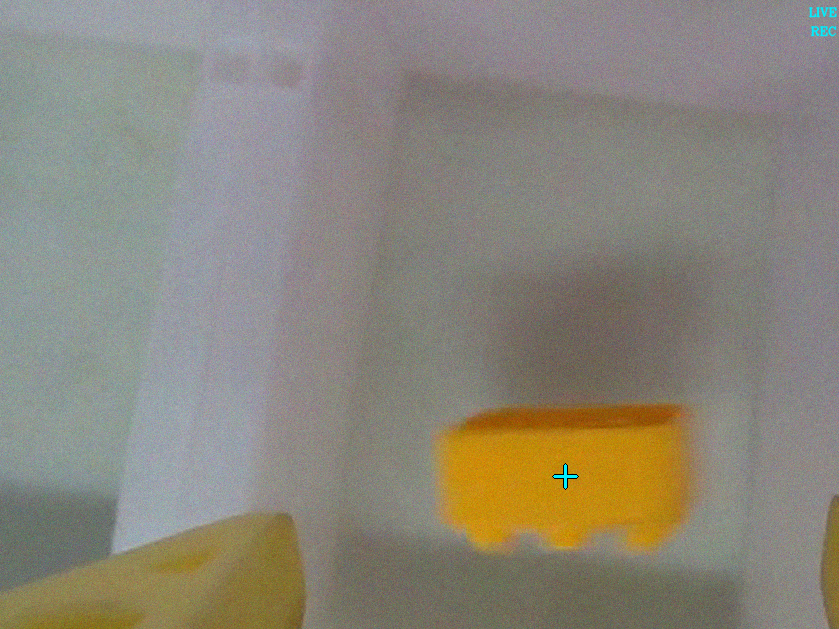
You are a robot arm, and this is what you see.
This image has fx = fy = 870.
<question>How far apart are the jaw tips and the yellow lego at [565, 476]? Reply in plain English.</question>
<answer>Distance from the fingertips to the yellow lego at [565, 476]: 79 mm.</answer>
